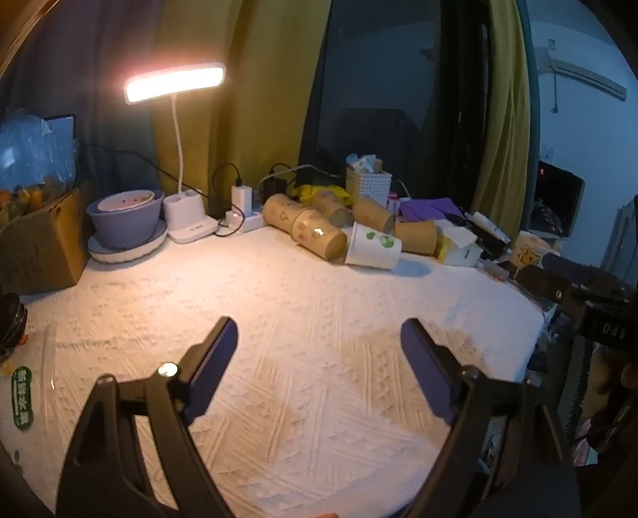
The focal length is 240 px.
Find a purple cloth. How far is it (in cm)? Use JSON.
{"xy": [415, 209], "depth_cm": 62.8}
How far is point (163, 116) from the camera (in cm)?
34.0
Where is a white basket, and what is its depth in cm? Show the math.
Pixel: (373, 186)
Endpoints: (345, 182), (389, 190)
Size in pixels = √((389 - 345)² + (190 - 182)²) = 45 px
Real size ≈ 12.3 cm
Distance from the camera = focal length × real size / size in pixels = 240 × 12.3 / 45 = 65.6 cm
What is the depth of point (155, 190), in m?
0.411
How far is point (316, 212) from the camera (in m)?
0.436
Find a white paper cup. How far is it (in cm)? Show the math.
Pixel: (375, 249)
Endpoints: (370, 266), (379, 231)
Size in pixels = √((379 - 370)² + (266 - 231)²) = 36 px
Real size ≈ 5.8 cm
Distance from the camera = focal length × real size / size in pixels = 240 × 5.8 / 36 = 38.7 cm
